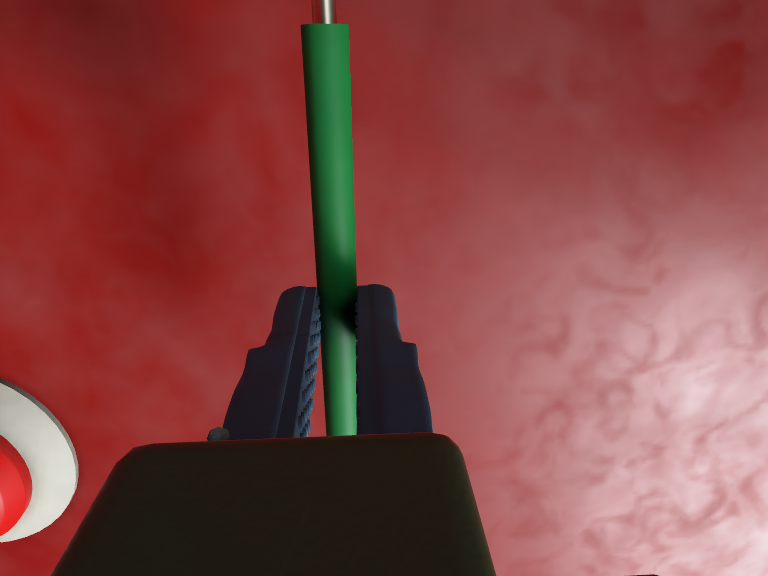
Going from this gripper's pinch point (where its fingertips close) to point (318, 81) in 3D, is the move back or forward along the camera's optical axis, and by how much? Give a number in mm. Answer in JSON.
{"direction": "back", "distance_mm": 33}

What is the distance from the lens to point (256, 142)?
22.1 centimetres

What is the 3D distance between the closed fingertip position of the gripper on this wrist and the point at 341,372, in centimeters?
2.0

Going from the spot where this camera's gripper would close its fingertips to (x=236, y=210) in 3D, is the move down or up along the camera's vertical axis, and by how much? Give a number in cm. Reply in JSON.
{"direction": "up", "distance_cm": 4.0}

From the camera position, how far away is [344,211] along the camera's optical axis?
149 millimetres

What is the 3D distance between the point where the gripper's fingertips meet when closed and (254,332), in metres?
0.100

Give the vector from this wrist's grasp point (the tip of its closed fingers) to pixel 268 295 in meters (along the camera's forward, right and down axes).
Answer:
(0.080, -0.039, -0.003)

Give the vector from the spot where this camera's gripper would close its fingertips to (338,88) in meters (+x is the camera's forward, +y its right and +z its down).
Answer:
(-0.032, 0.003, -0.057)

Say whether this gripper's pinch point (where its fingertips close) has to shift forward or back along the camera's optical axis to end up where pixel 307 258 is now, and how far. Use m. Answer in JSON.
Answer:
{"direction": "forward", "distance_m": 0.074}

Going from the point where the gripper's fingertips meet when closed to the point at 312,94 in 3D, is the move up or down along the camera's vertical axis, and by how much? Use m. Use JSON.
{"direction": "up", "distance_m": 0.056}

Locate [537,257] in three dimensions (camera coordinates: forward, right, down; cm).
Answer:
(24.8, 7.1, -1.4)

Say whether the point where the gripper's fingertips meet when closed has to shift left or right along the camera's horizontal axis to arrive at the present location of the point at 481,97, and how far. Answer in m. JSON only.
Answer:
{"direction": "right", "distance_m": 0.054}

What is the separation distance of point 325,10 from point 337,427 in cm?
12.3

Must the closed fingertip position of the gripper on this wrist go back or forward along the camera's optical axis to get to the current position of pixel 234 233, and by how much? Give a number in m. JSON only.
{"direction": "forward", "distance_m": 0.067}

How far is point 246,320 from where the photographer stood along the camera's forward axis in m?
0.252

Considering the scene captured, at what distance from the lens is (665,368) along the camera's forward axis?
277 mm

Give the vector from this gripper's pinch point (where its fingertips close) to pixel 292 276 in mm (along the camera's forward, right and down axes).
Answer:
(77, -27, -12)

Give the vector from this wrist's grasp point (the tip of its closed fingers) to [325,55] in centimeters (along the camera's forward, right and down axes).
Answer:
(-3.6, 0.0, -6.4)
